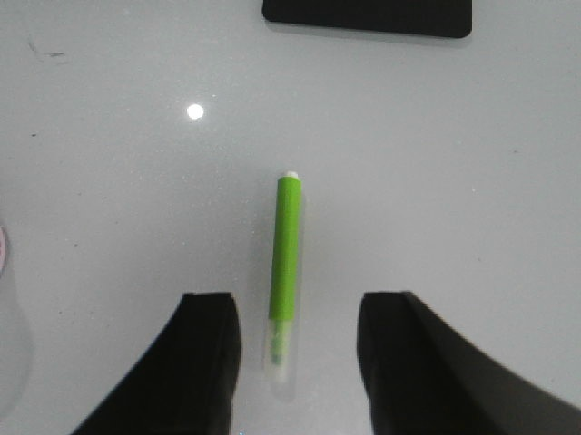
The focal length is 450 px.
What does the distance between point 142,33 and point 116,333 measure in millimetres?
225

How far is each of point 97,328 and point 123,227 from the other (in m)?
0.067

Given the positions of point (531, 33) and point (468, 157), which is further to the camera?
point (531, 33)

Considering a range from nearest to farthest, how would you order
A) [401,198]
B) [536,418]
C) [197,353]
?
[536,418], [197,353], [401,198]

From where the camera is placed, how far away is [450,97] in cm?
33.2

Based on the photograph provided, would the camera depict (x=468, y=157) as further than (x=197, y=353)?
Yes

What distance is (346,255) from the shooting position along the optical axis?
11.79 inches

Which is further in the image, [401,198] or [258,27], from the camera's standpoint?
[258,27]

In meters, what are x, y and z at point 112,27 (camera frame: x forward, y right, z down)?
(0.351, -0.137, -0.140)

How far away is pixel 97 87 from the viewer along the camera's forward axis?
336 mm

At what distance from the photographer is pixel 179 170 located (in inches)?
12.48

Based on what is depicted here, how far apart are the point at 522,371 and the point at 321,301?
5.09 inches

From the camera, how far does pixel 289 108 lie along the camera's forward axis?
0.331 meters

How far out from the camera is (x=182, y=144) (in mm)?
323

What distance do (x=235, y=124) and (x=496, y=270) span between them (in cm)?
20.5

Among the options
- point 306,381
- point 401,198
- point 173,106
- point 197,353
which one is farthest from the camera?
point 173,106

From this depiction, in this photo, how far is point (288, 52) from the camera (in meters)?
0.344

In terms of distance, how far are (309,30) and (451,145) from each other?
140 millimetres

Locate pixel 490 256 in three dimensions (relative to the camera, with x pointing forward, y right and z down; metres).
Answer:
(0.299, 0.135, 0.033)

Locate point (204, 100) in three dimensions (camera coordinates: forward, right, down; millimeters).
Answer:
(333, -62, -79)

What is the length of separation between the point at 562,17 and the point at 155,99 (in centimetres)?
32.0

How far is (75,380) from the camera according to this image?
279 millimetres

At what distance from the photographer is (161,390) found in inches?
3.07
